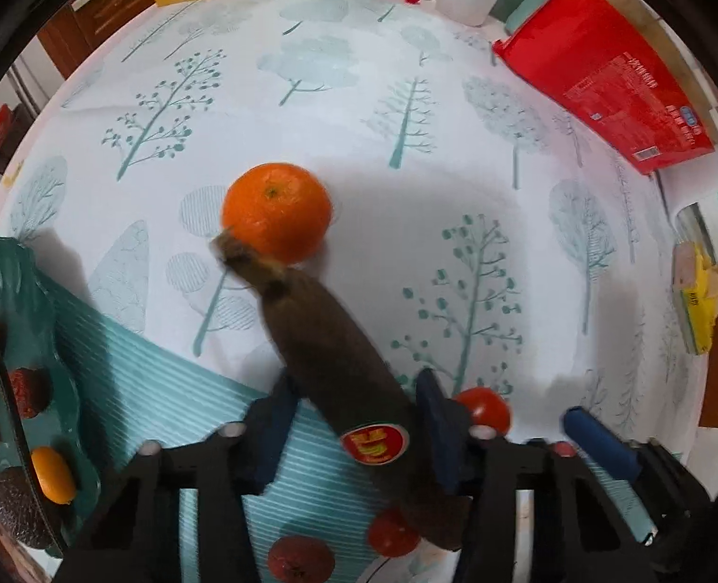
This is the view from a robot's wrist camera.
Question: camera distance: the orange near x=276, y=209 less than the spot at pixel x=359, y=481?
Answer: Yes

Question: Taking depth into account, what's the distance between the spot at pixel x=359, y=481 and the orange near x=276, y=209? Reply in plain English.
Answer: Around 128 millimeters.

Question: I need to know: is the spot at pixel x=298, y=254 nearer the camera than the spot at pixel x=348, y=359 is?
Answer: No

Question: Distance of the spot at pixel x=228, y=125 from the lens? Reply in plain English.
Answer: Somewhere near 138 millimeters.

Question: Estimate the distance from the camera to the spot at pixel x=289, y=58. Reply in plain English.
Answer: I'd say 155 millimeters.

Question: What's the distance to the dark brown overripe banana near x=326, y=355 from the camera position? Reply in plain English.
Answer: Its depth is about 90 millimeters.

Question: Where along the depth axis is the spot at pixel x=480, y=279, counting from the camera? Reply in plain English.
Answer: Estimated at 148 millimeters.

